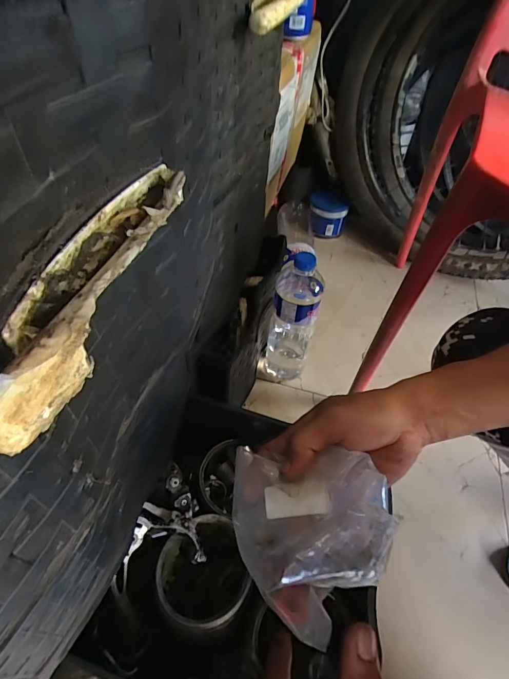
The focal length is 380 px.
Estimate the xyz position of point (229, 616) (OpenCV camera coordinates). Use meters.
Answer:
(-0.024, 0.267, 0.371)

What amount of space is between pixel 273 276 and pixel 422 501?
43.2 cm

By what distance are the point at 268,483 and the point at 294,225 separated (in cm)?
82.4

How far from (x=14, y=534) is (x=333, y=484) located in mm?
224

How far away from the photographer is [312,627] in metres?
0.231

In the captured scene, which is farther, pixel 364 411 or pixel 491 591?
pixel 491 591

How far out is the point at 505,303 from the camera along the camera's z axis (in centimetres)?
90.9

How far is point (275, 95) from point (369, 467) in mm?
441

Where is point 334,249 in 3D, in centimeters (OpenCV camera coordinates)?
(20.9, -23.3, 100.1)

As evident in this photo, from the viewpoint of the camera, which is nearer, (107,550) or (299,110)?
(107,550)

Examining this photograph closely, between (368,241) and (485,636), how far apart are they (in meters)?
0.857

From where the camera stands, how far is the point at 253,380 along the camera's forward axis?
0.724 meters

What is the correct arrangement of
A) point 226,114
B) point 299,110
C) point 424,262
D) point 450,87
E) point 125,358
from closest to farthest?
point 125,358 → point 226,114 → point 424,262 → point 299,110 → point 450,87

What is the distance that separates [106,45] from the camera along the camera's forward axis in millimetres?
118

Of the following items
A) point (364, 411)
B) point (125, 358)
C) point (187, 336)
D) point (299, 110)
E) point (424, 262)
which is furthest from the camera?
point (299, 110)

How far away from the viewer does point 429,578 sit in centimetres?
54.3

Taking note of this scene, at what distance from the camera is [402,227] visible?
0.959 m

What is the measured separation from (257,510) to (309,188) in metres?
0.922

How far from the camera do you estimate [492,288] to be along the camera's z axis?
2.976 feet

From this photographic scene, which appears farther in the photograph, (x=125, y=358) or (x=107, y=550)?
(x=107, y=550)

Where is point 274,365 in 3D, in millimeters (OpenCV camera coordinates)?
(37, 49, 727)

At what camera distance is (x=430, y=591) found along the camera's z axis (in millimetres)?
534

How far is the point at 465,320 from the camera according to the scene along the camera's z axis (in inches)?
17.68
